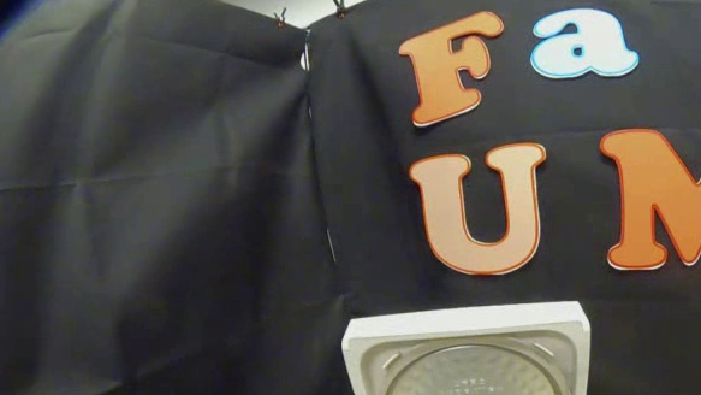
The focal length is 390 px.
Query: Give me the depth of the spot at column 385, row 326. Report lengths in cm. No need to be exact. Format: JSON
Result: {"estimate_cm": 35}
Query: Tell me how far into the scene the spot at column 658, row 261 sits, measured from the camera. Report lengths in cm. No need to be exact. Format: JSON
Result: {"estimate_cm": 54}
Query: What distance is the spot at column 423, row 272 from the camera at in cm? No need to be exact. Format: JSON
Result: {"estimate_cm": 95}
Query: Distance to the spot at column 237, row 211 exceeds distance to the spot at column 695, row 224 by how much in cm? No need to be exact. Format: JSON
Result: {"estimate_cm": 41}
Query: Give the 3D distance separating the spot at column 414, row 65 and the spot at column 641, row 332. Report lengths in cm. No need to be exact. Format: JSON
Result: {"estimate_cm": 95}
